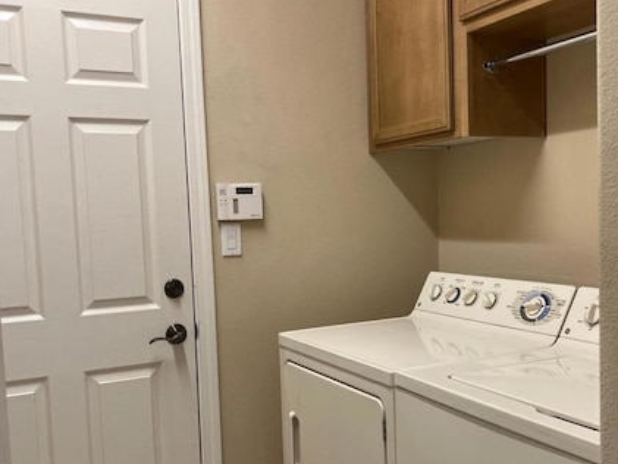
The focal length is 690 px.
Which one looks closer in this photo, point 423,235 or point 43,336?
point 43,336

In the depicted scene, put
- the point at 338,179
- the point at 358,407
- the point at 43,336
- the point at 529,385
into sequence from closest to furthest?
the point at 529,385 < the point at 358,407 < the point at 43,336 < the point at 338,179

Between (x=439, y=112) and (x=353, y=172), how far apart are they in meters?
0.51

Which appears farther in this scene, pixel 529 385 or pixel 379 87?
pixel 379 87

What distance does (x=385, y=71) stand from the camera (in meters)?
2.47

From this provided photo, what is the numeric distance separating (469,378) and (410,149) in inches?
51.7

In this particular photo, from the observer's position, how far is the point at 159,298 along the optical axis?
2.31 metres

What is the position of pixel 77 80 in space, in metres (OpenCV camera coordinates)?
(-0.70, -0.46, 2.19)

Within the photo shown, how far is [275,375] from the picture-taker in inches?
97.5

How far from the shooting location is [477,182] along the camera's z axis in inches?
98.9

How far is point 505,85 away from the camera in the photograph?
215 cm

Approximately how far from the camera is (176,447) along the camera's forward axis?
2.33 m

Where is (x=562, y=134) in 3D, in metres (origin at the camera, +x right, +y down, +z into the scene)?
(0.80, -0.31, 2.15)

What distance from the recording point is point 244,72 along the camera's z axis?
2.41 m

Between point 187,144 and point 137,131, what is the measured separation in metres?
0.16

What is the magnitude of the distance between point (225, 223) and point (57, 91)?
65 cm

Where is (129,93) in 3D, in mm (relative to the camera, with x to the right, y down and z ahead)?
(-562, -436, 2251)

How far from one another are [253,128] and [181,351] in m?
0.80

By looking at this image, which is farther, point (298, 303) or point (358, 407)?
point (298, 303)

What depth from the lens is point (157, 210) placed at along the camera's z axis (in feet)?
7.53

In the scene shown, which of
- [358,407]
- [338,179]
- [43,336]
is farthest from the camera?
[338,179]

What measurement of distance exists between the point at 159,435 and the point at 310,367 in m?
0.65

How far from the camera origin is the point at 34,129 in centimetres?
214
